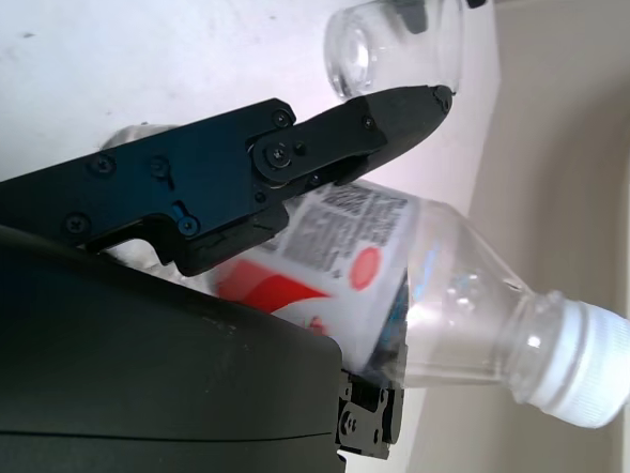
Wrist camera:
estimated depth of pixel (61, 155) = 0.153 meters
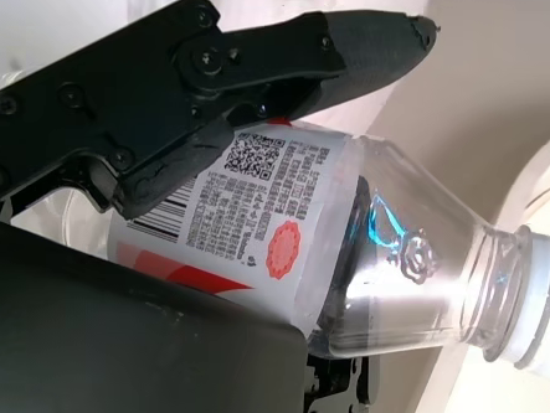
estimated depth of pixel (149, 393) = 0.066 meters
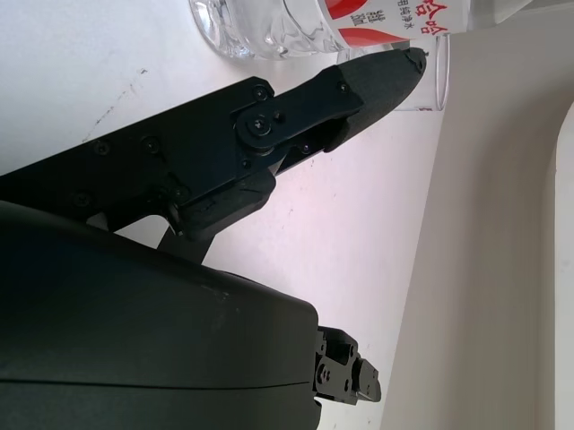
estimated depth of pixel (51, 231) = 0.050 meters
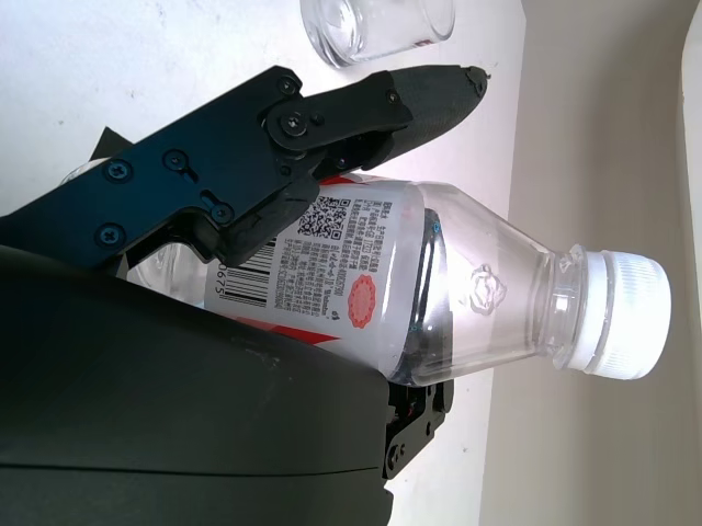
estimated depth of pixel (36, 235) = 0.061 meters
